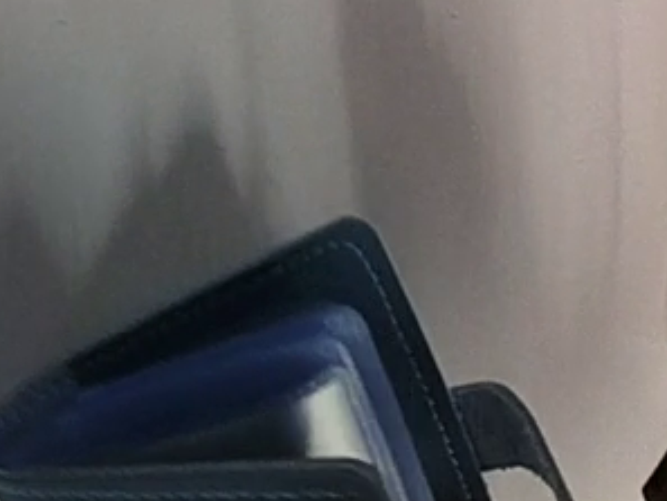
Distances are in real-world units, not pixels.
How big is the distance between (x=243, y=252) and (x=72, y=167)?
43mm

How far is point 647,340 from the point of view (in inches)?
12.69

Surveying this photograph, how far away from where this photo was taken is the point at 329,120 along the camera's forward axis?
169mm

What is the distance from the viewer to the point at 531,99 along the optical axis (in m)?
0.23

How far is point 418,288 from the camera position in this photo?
20.0cm

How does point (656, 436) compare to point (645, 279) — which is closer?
point (645, 279)

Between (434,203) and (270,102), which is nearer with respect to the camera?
(270,102)

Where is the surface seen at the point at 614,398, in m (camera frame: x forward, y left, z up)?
(0.307, -0.120, -0.060)

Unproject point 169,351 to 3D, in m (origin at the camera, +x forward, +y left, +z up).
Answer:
(0.134, 0.029, -0.018)

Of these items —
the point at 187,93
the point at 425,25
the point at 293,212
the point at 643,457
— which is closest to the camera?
the point at 187,93

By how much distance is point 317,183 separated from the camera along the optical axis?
0.17 m

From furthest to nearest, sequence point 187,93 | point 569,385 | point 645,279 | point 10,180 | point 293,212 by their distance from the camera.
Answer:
point 645,279 > point 569,385 > point 293,212 > point 187,93 > point 10,180

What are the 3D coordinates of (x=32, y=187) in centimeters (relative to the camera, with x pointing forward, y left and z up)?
(12.3, 5.1, 1.1)

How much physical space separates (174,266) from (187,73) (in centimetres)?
3.8

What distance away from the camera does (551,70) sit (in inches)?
9.20

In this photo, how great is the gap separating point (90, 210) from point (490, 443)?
0.09 metres

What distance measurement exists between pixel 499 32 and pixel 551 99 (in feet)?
0.12

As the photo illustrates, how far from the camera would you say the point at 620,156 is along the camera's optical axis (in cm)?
27.6

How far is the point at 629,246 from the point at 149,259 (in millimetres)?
215

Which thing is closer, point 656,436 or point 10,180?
point 10,180

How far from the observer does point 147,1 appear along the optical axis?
134 mm

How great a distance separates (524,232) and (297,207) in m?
0.09

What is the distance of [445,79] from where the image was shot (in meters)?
0.20
